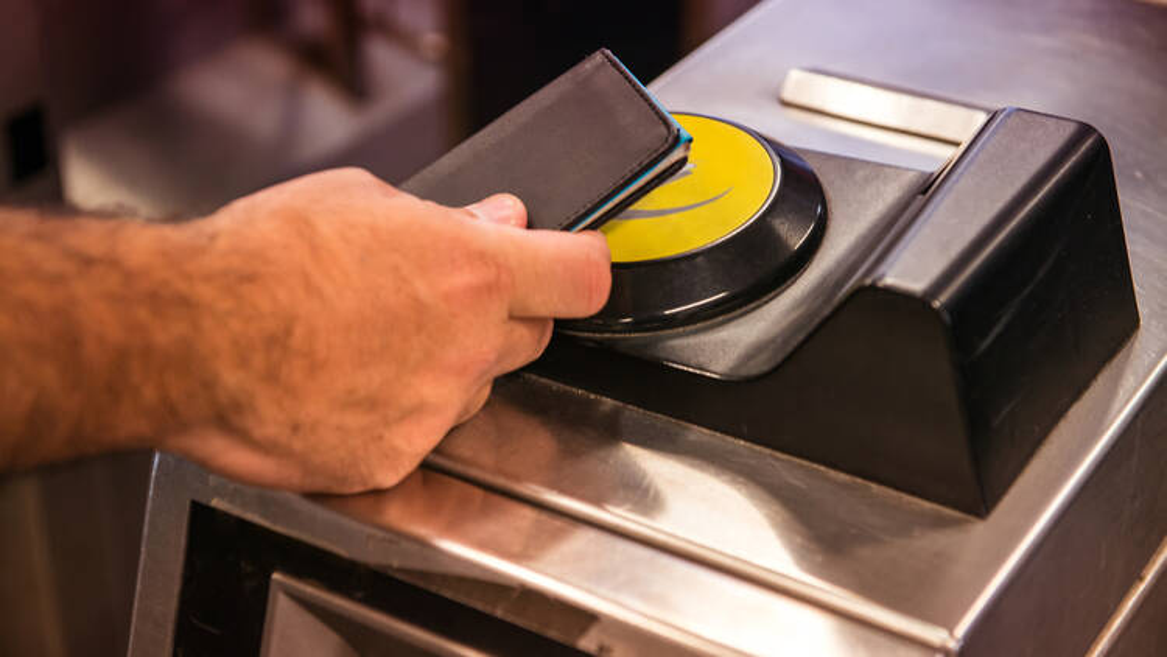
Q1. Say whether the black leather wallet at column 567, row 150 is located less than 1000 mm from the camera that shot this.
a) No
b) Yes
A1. b)

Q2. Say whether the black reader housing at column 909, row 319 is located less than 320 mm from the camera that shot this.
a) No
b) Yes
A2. a)

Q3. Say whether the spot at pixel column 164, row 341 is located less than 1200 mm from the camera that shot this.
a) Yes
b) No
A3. a)

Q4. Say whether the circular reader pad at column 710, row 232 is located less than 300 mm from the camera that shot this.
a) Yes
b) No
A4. b)

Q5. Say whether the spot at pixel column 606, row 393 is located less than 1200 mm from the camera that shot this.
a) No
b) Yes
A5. b)

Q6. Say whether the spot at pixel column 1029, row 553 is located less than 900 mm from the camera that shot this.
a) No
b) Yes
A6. b)

